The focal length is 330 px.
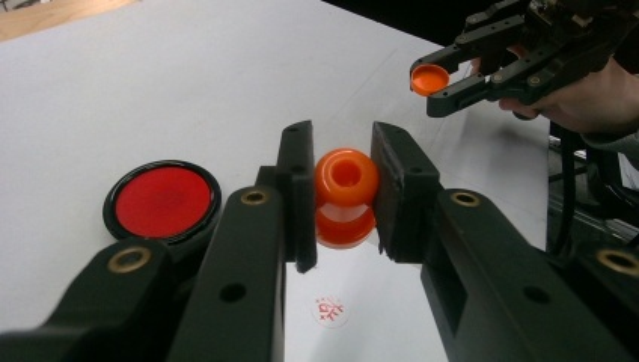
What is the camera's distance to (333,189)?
0.315 feet

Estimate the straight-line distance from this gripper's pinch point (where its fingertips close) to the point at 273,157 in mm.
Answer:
159

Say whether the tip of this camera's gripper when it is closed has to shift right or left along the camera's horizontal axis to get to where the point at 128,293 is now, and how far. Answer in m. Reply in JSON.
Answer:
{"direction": "left", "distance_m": 0.034}

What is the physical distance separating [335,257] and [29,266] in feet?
0.564

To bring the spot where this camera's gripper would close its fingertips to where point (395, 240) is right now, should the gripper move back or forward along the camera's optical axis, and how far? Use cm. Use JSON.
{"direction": "back", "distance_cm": 2.4}

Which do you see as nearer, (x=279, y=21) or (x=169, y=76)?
(x=169, y=76)

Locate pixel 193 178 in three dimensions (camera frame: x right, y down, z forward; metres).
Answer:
(-0.085, -0.002, 0.219)

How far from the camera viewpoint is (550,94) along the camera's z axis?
23.6 cm

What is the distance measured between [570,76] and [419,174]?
21.1 centimetres

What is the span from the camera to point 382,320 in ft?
0.622

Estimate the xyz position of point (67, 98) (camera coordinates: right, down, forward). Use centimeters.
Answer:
(-20.7, -6.8, 26.6)

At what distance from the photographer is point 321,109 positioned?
1.026 ft

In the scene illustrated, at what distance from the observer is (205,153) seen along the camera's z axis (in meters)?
0.252

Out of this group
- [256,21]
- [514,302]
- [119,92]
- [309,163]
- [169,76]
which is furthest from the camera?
[256,21]

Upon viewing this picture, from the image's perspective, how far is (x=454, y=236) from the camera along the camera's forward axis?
65 millimetres

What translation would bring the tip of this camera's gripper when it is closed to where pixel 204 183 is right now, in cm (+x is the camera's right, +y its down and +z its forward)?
(-8.2, 0.6, 11.1)

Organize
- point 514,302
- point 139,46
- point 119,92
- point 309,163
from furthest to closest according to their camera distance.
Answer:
point 139,46 → point 119,92 → point 309,163 → point 514,302

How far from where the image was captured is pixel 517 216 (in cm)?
26.3

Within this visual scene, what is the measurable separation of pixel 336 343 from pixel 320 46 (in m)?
0.334

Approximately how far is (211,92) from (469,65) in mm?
309

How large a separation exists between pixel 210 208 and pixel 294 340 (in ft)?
0.302

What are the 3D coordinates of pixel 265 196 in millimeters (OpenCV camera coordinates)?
(-12, 4, 74)

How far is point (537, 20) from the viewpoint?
9.05 inches

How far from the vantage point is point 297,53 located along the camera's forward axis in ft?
1.230

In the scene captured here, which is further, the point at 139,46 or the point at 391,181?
the point at 139,46

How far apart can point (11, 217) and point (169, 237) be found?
9.8cm

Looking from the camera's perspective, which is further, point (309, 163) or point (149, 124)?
point (149, 124)
